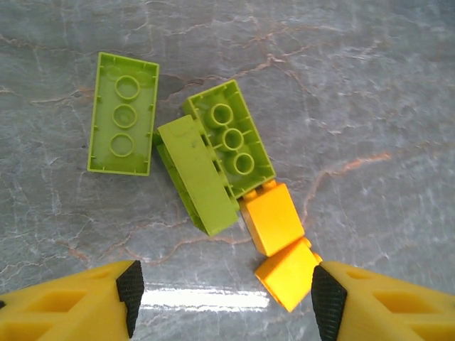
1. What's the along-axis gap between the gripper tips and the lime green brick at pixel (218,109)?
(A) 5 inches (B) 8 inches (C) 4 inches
C
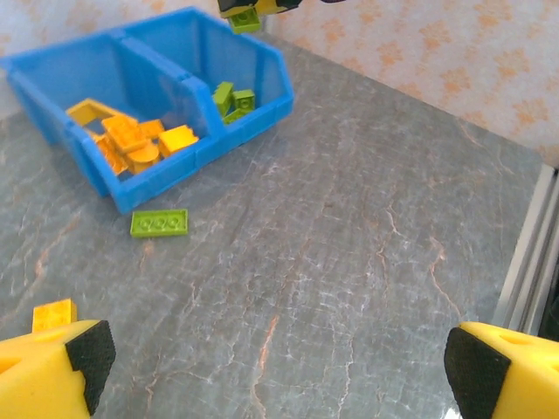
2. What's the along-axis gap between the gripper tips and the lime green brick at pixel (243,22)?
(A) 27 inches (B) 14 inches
B
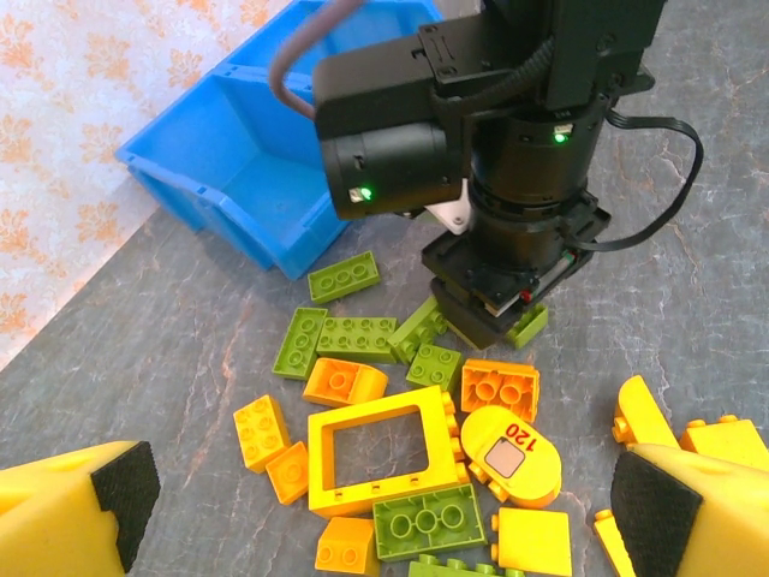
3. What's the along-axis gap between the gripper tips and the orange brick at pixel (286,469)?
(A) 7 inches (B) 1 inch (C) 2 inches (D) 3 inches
A
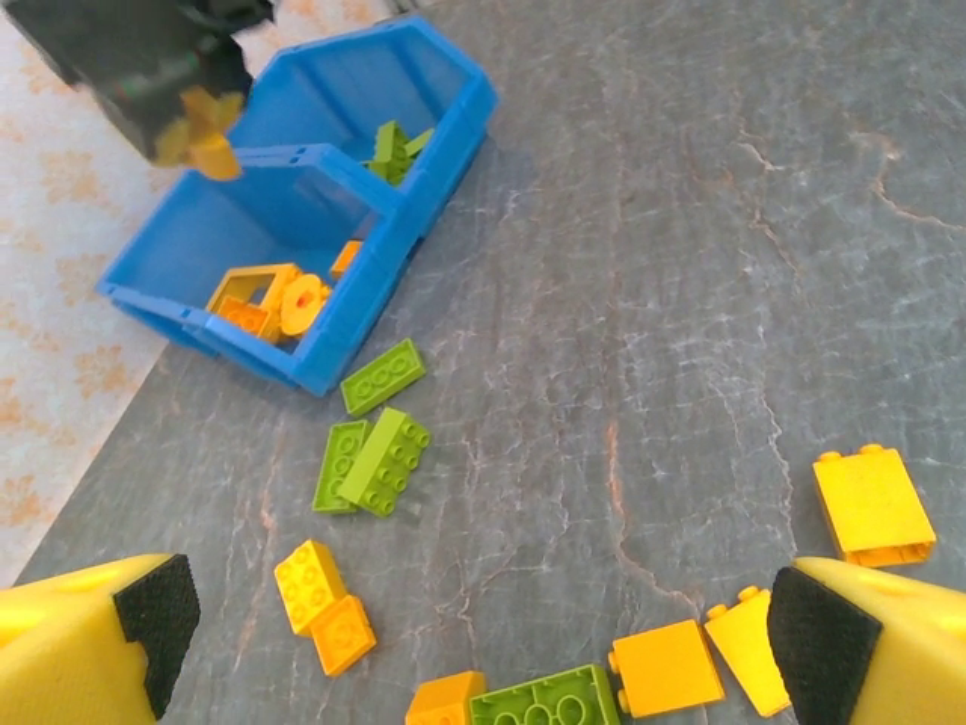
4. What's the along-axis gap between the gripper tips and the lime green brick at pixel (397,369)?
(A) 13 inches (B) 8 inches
A
